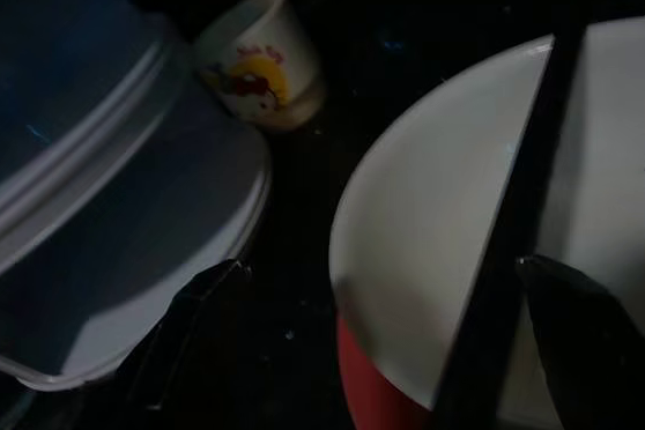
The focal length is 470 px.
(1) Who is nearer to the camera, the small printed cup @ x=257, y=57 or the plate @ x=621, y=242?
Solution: The plate is in front.
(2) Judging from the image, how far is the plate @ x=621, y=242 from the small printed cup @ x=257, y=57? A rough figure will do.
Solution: Approximately 0.25m.
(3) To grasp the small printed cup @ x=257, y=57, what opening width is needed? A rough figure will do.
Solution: Probably around 0.08m.
